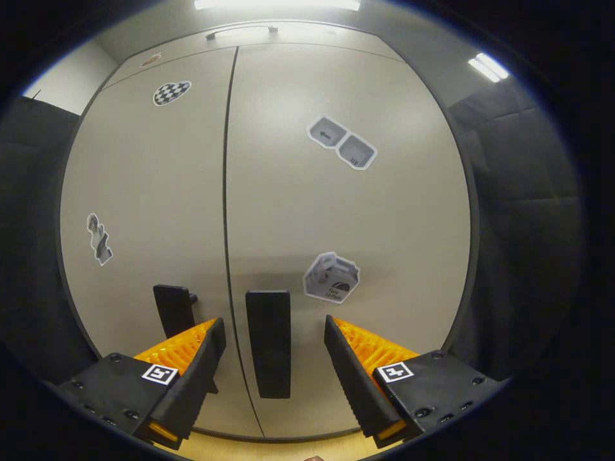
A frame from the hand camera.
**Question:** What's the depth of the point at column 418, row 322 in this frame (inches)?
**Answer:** 6.6

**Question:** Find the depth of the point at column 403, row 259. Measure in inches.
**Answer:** 6.4

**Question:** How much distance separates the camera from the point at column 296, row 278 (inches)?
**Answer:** 5.9

